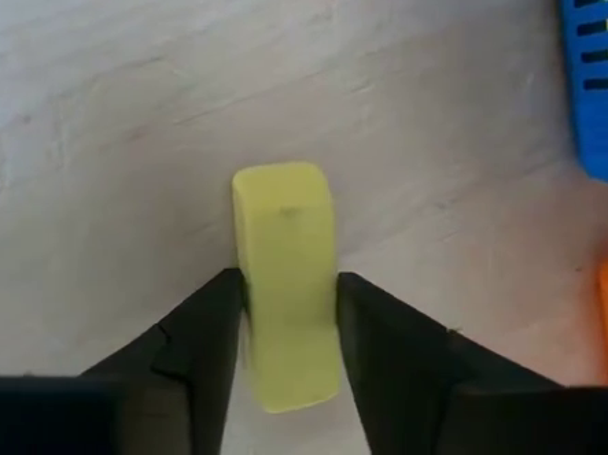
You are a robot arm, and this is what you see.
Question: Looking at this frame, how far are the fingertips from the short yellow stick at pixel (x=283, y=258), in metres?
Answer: 0.017 metres.

